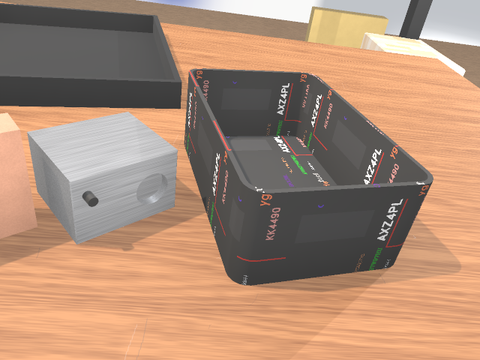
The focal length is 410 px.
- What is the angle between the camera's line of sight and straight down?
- 57 degrees
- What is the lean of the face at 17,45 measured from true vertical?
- 90 degrees
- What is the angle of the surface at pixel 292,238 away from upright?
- 0 degrees
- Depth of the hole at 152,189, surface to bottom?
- 0.2 inches
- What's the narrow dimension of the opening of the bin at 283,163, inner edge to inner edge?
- 3.8 inches
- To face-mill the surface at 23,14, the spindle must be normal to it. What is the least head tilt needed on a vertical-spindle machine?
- 90 degrees
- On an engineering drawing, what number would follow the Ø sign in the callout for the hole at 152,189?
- 0.8 inches
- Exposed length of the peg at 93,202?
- 0.3 inches
